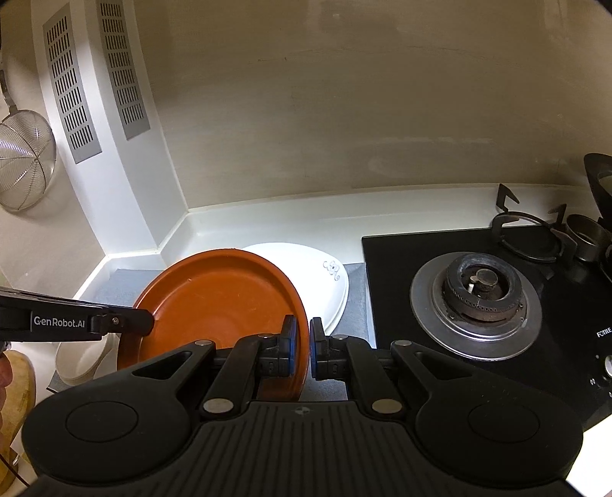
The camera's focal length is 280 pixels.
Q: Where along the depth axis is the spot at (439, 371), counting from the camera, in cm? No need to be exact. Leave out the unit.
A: 7
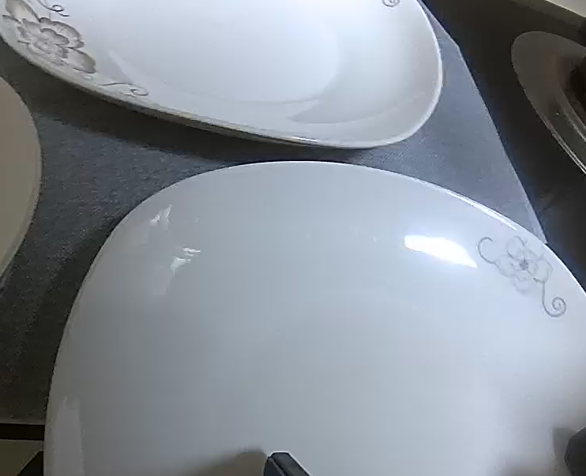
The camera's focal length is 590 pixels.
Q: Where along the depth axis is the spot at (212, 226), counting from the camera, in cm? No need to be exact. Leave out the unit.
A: 17
